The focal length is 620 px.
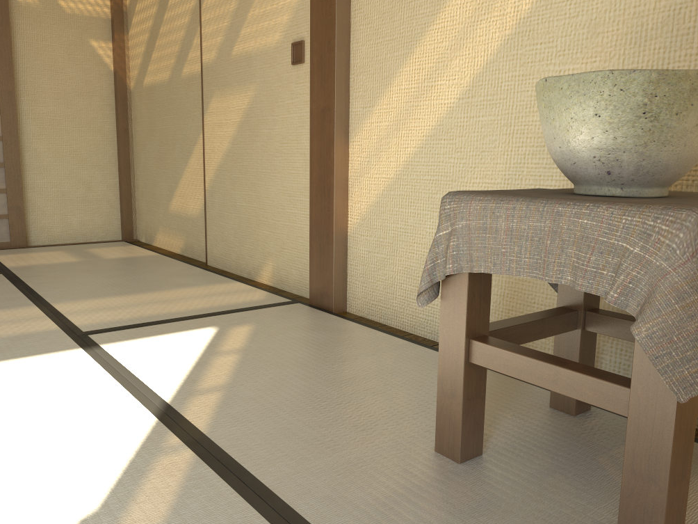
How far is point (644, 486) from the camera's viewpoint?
102 centimetres

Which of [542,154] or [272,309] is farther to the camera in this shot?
[272,309]

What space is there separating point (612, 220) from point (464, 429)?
1.89 ft

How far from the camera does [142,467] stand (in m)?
1.32

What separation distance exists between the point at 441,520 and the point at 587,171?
0.72m

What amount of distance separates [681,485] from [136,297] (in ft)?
8.07

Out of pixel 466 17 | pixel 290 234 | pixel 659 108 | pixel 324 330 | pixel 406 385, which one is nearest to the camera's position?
pixel 659 108

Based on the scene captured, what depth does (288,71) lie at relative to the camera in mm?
2954

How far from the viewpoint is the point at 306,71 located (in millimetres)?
2834

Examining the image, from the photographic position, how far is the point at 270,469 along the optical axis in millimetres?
1319

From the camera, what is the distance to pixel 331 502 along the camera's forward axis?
47.1 inches

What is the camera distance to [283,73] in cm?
299

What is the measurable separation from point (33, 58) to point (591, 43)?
4.08 m

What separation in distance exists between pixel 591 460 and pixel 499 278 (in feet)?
2.53

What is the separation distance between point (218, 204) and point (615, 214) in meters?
2.95

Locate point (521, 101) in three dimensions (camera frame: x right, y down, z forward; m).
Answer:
(0.53, -0.50, 1.91)

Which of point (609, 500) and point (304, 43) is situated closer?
point (609, 500)

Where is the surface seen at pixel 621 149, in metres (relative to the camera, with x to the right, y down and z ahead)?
(0.50, -0.20, 1.12)

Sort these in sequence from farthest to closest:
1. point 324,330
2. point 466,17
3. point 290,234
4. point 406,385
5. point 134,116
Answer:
1. point 134,116
2. point 290,234
3. point 324,330
4. point 466,17
5. point 406,385

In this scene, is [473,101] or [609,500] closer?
[609,500]

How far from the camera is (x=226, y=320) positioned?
252 centimetres

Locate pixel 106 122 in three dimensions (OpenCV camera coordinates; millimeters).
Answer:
(-1877, -1083, 4777)

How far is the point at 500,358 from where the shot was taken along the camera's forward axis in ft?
4.11
